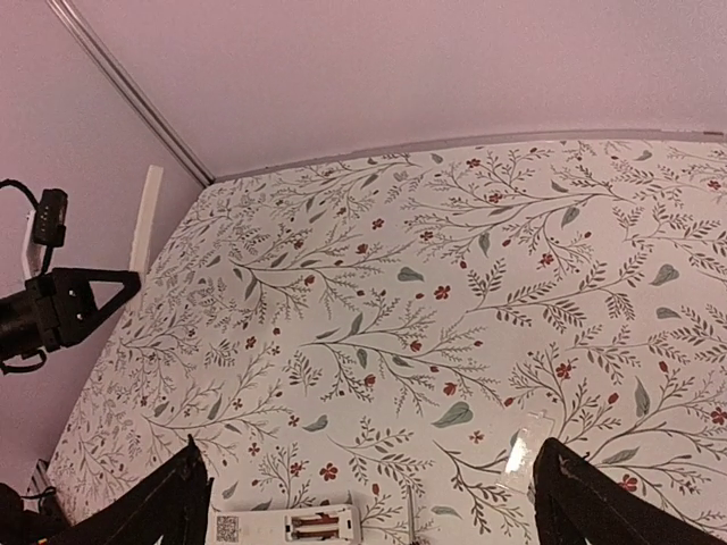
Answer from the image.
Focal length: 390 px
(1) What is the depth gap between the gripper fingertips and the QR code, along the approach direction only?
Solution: About 10.0 centimetres.
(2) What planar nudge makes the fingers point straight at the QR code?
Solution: 12.6 centimetres left, 24.7 centimetres down.
